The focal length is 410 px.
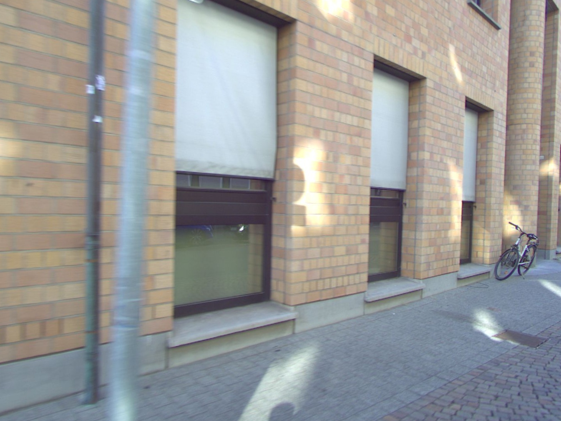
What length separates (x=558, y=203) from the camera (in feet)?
42.2

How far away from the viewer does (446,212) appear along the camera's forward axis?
734 centimetres

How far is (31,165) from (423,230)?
5692mm

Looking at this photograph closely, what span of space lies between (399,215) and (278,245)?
2.92 metres

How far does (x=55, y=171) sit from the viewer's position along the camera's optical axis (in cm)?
298

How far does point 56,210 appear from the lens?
119 inches

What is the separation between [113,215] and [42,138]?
75 centimetres

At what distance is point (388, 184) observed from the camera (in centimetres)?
658

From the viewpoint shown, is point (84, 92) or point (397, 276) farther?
point (397, 276)

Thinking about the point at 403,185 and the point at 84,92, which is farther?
the point at 403,185

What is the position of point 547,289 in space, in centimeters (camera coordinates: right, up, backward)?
(499, -142, -796)

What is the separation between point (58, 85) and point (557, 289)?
8.91m

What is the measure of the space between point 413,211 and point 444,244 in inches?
36.9

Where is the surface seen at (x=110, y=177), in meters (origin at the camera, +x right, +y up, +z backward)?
(-1.38, 0.26, -3.30)

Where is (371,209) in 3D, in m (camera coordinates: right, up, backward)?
(1.23, 0.01, -5.71)

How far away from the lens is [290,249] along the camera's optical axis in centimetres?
475

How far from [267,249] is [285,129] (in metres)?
1.37

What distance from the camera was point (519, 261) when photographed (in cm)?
912

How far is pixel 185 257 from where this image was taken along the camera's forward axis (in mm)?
4392

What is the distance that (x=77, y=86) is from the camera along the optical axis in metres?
3.09

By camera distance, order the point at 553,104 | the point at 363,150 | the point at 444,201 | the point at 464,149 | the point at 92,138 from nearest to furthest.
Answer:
the point at 92,138 < the point at 363,150 < the point at 444,201 < the point at 464,149 < the point at 553,104

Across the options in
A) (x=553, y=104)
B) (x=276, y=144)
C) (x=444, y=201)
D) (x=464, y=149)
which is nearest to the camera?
(x=276, y=144)
